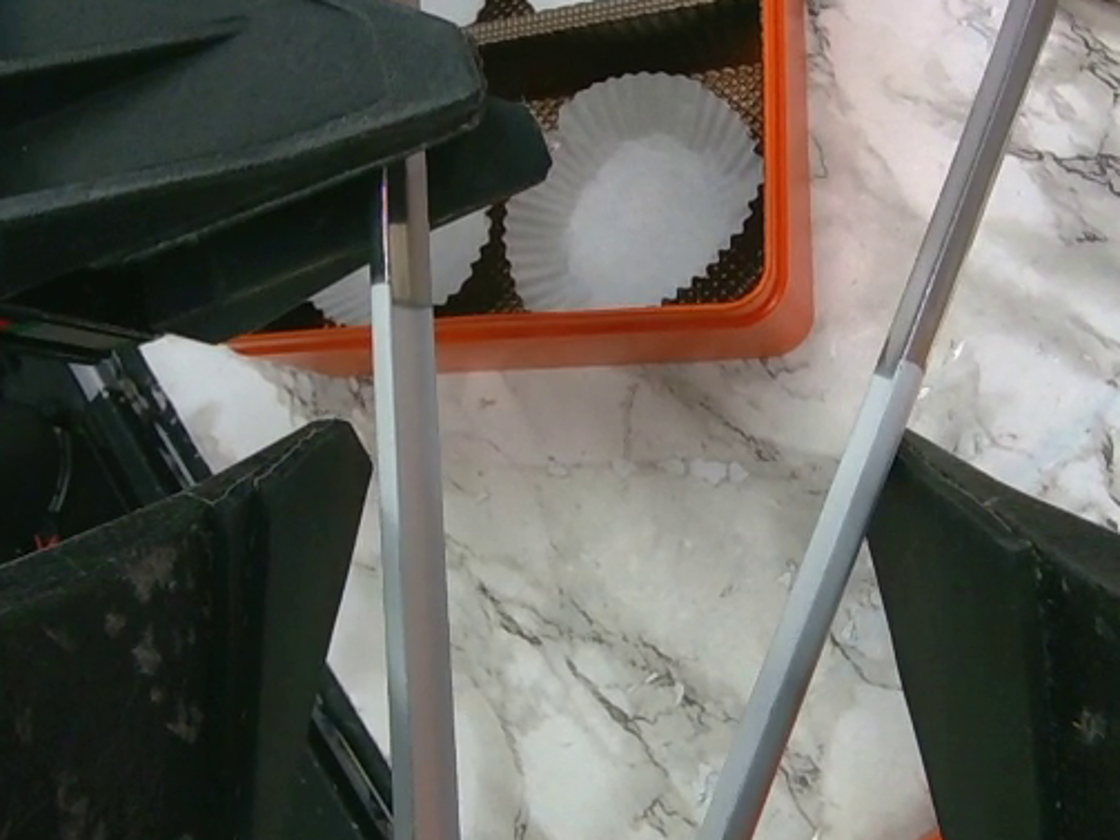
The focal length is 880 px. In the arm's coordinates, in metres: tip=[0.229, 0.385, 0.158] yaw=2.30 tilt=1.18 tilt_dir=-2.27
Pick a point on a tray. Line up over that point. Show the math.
Tray: at (729, 30)
Spot straight below the gripper: (768, 504)
Error right in the picture ≈ 0.004 m
Error up in the picture ≈ 0.148 m
Picture right, in the arm's axes = (cos(yaw), sin(yaw)) = (cos(2.30), sin(2.30)) = (-0.666, 0.746)
Picture up, in the arm's axes = (-sin(yaw), cos(yaw)) = (-0.746, -0.666)
Move = error right * picture right + error up * picture up = 0.004 * (-0.666, 0.746) + 0.148 * (-0.746, -0.666) = (-0.113, -0.096) m
Target = tip + move = (0.229, 0.385) + (-0.113, -0.096) = (0.116, 0.289) m
Length of the move = sqrt((-0.113)^2 + (-0.096)^2) = 0.148 m
Already lined up (within 0.02 m)? 0.148 >= 0.02, so no
